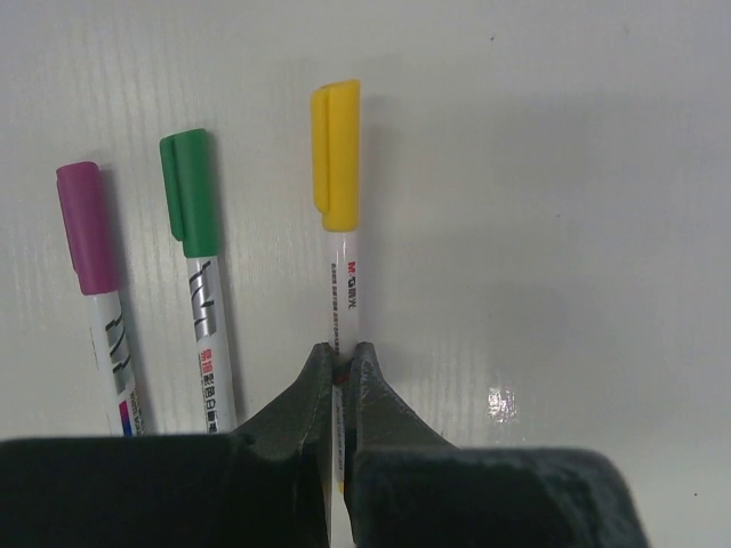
I want to know how far the yellow-capped pen at (336, 160) is from the camera. Give it in millimetres. Roughly is fine. Number only. Answer: 122
I want to know how far the purple-capped pen at (91, 246) is from the camera. Give it in millimetres. Roughly is fine. Number only. Answer: 140
I want to know how far the green-capped pen at (194, 228) is from the camera. Give it in millimetres. Roughly is fine. Number only. Answer: 141
I want to know how far the spot at pixel (67, 117) is from the camera. Give it in millimetres. Roughly is fine. Number only. Answer: 143
I want to know how far the spot at pixel (61, 29) is from the camera. Give it in millimetres. Roughly is fine. Number only. Answer: 139
